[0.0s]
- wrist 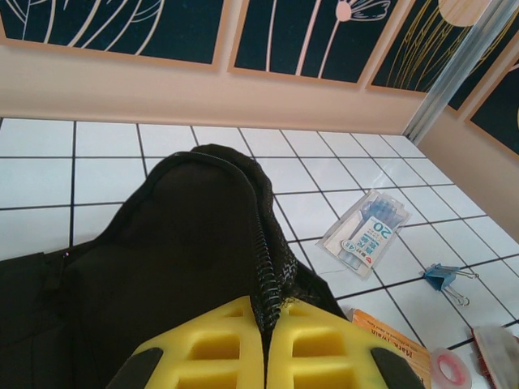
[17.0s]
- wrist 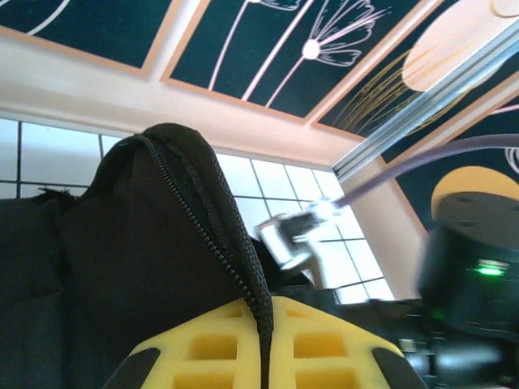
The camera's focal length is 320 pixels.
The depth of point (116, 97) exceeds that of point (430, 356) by 29.9 centimetres.
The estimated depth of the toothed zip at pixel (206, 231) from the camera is 9.8 centimetres.
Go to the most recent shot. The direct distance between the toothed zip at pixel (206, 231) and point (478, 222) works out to 14.5 centimetres.
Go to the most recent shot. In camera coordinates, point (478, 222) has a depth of 16.4 centimetres.
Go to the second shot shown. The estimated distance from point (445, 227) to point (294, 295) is 8.6 centimetres.
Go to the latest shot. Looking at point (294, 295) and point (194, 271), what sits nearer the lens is point (194, 271).
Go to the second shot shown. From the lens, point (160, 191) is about 12.3 centimetres away.
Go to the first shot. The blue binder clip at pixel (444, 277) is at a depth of 47.8 centimetres.
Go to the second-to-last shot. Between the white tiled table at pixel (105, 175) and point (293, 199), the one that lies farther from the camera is point (293, 199).
